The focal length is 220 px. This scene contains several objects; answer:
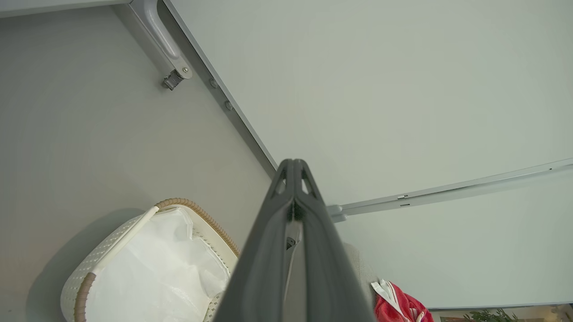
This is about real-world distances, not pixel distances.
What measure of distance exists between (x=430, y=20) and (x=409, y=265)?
111.1cm

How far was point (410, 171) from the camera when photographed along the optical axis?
770 mm

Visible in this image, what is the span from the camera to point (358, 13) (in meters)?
0.526

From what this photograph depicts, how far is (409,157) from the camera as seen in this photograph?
739 mm

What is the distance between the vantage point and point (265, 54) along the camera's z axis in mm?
629

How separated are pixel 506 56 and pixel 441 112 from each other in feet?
0.628

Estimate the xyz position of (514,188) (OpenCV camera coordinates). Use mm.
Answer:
(789, 123, 725)

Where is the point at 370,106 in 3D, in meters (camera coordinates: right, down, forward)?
(0.251, -0.144, 0.659)

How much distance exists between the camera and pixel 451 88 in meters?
0.582

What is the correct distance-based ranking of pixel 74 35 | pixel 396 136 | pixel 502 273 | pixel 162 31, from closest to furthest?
pixel 74 35
pixel 162 31
pixel 396 136
pixel 502 273

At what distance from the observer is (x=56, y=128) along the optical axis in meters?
0.375

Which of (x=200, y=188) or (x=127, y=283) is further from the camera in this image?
(x=200, y=188)

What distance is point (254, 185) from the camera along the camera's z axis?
0.837 meters

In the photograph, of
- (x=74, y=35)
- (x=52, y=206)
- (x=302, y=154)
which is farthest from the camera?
(x=302, y=154)

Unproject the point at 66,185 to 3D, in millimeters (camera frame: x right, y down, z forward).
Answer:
(-391, 56, 367)

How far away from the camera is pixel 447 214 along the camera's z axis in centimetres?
85.7

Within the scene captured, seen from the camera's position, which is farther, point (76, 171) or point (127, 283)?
point (76, 171)

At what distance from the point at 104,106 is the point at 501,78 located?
953 mm

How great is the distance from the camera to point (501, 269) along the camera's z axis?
982mm

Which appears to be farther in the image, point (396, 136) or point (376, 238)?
point (376, 238)

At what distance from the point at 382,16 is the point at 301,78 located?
9.95 inches

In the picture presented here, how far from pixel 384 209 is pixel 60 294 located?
96.5 cm

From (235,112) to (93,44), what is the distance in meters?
0.454
